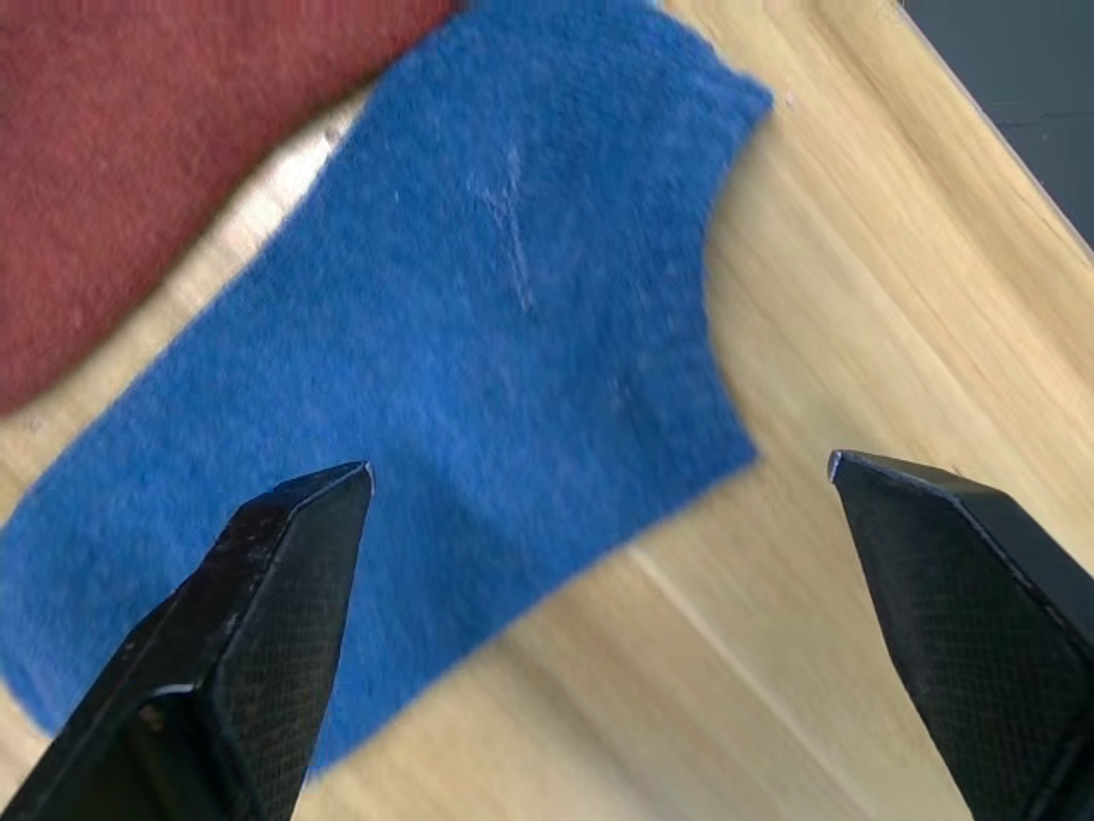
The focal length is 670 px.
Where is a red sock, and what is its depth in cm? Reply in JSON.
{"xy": [139, 115], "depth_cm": 12.4}
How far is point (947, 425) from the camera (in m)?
0.137
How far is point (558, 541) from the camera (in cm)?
13.5
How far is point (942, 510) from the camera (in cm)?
7.6
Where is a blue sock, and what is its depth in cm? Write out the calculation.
Location: (472, 317)
Edge pixels: (246, 272), (587, 565)
Span in the image = sqrt((587 - 246)**2 + (565 - 272)**2) = 450 px
True span ~ 9.0 cm
Depth = focal length * true span / span in the image = 670 * 9.0 / 450 = 13.4 cm
